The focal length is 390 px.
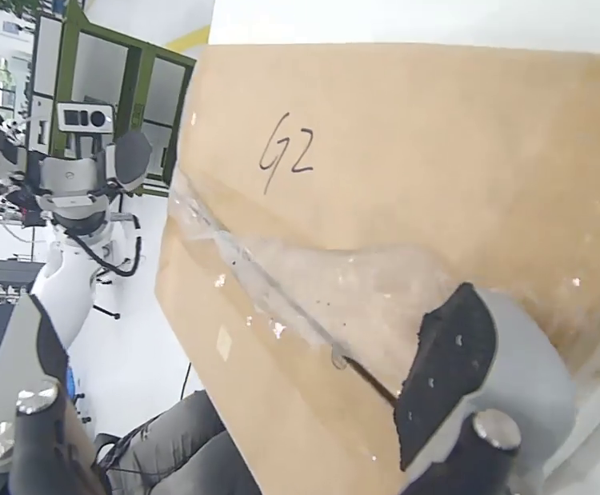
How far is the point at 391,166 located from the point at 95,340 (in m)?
4.192

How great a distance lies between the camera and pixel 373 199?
0.164m

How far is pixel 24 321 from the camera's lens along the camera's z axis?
8.9 cm

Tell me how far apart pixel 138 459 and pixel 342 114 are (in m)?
1.143

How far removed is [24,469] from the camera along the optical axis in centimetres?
5.8

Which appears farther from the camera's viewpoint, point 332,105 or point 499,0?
point 499,0

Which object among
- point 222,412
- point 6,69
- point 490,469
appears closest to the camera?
point 490,469

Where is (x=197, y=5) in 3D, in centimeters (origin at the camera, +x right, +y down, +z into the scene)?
(-64.1, -150.3, 238.5)

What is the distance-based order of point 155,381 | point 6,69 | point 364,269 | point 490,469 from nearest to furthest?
point 490,469 < point 364,269 < point 155,381 < point 6,69

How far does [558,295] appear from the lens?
0.111 m

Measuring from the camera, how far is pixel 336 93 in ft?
0.611

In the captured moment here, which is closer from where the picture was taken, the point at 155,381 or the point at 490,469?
the point at 490,469

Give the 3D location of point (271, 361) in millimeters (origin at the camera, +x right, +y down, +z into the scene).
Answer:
(-17, 66, 215)

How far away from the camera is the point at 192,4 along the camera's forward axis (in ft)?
8.013

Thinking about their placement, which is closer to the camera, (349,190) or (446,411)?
(446,411)

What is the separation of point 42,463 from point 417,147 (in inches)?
5.81

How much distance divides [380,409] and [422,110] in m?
0.115

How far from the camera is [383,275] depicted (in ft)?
0.512

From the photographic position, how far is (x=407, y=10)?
0.364 metres

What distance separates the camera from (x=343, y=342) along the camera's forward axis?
0.169 metres

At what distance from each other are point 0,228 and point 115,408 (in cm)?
392.8

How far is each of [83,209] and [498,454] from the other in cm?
44.0

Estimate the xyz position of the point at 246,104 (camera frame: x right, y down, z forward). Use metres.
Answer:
(-0.035, -0.091, 0.249)
